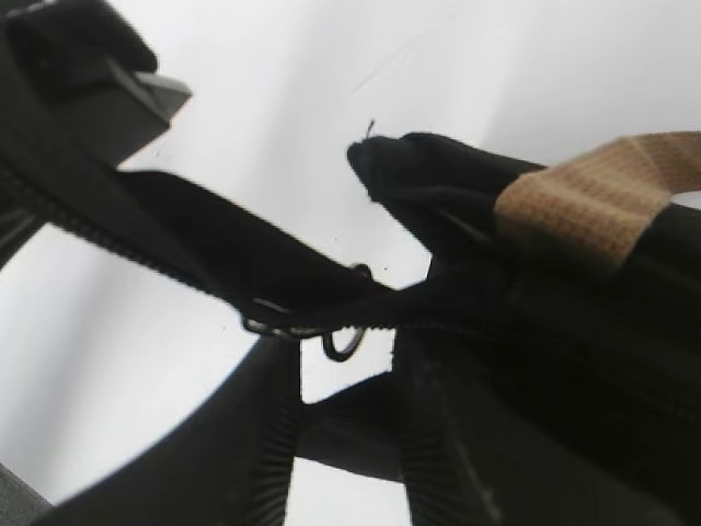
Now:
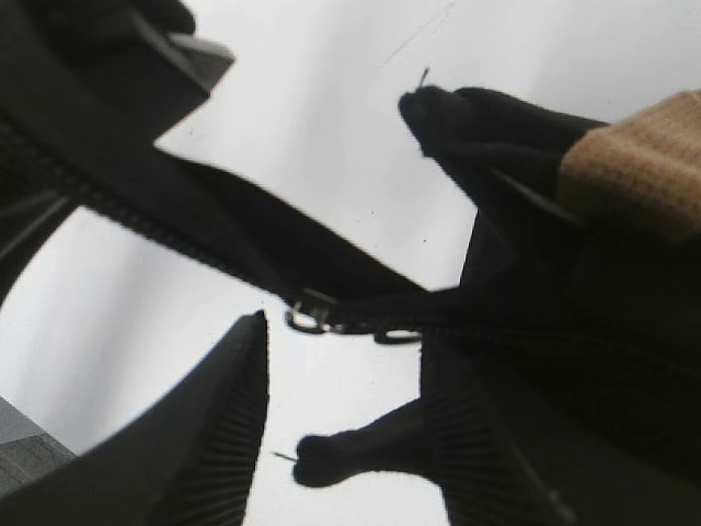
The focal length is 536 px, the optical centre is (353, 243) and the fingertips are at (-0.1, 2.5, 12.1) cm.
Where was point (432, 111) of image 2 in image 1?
[377, 160]
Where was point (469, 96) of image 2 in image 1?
[416, 141]
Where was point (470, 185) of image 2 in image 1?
[417, 229]
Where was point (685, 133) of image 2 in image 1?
[615, 177]
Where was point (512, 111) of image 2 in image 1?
[459, 154]
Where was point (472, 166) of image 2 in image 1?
[419, 208]
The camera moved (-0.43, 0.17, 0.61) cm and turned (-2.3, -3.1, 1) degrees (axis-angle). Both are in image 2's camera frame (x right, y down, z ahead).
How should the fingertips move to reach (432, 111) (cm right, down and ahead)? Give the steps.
Match in image 1: (377, 160)
Lens distortion: small
Without the rotation = (377, 160) rotated by (2.3, 3.1, -1) degrees = (405, 137)
Disparity in x = 405 − 432 = -27 px
Pixels from centre = 405 − 353 = 52 px
Depth = (focal length × move right − pixels from centre × move ahead) ÷ disparity = (536 × (-0.43) − 52 × 0.61) ÷ (-27) = (-230.48 − 31.72) ÷ (-27) = -262.2 ÷ (-27) = 9.7 cm
Right of the camera = (x − centre x) × depth ÷ focal length = (432 − 353) × 9.7 ÷ 536 = 1.4 cm
Down from the camera = (y − centre y) × depth ÷ focal length = (111 − 243) × 9.7 ÷ 536 = -2.4 cm
Offset = (right, down, depth) − fingertips = (1.4, -2.4, 9.7) − (-0.1, 2.5, 12.1) = (1.5, -4.9, -2.4) cm
Between the fingers? no
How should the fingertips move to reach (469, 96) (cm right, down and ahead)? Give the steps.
Match in image 1: (416, 141)
Lens distortion: small
Without the rotation = (416, 141) rotated by (2.3, 3.1, -1) degrees = (444, 116)
Disparity in x = 444 − 469 = -25 px
Pixels from centre = 444 − 353 = 91 px
Depth = (focal length × move right − pixels from centre × move ahead) ÷ disparity = (536 × (-0.43) − 91 × 0.61) ÷ (-25) = (-230.48 − 55.51) ÷ (-25) = -285.99 ÷ (-25) = 11.4 cm
Right of the camera = (x − centre x) × depth ÷ focal length = (469 − 353) × 11.4 ÷ 536 = 2.5 cm
Down from the camera = (y − centre y) × depth ÷ focal length = (96 − 243) × 11.4 ÷ 536 = -3.1 cm
Offset = (right, down, depth) − fingertips = (2.5, -3.1, 11.4) − (-0.1, 2.5, 12.1) = (2.6, -5.6, -0.7) cm
Between the fingers? no
